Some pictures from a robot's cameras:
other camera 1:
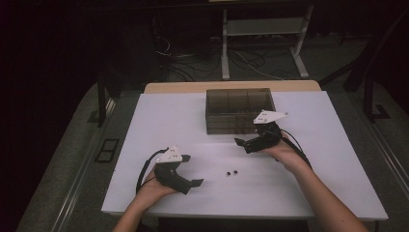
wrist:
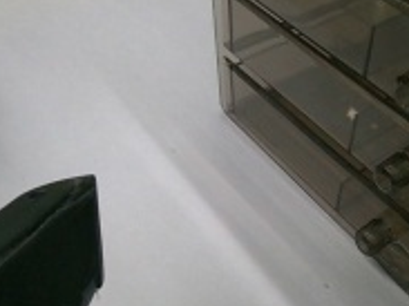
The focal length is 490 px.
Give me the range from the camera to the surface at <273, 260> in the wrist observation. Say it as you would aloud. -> one hundred eighty-four millimetres
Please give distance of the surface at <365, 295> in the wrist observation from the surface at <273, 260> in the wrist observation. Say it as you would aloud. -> thirty-seven millimetres
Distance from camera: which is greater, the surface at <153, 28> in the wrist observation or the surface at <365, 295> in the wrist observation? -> the surface at <153, 28> in the wrist observation
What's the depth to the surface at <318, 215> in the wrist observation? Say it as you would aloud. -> one hundred ninety-six millimetres
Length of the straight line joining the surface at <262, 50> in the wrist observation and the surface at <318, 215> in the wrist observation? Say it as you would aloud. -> seventy millimetres
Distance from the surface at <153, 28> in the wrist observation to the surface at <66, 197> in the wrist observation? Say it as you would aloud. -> two hundred thirty-five millimetres
